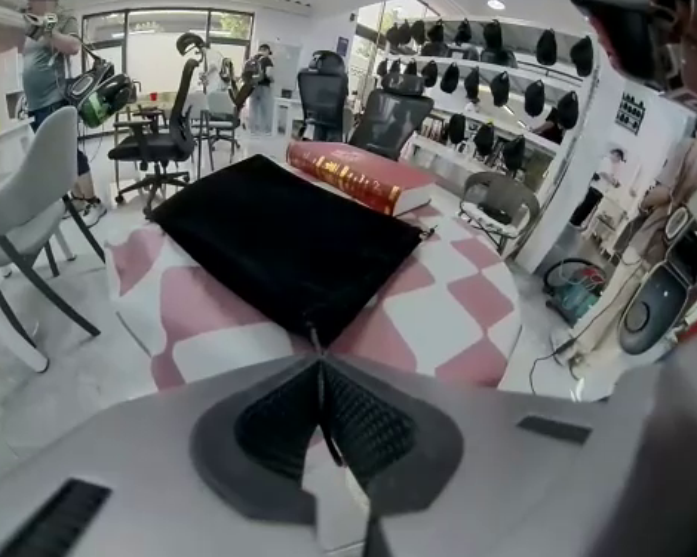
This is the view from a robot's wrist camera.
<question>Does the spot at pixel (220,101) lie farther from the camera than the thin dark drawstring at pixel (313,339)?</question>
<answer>Yes</answer>
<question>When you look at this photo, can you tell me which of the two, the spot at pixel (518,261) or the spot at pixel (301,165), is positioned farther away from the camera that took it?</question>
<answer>The spot at pixel (518,261)</answer>
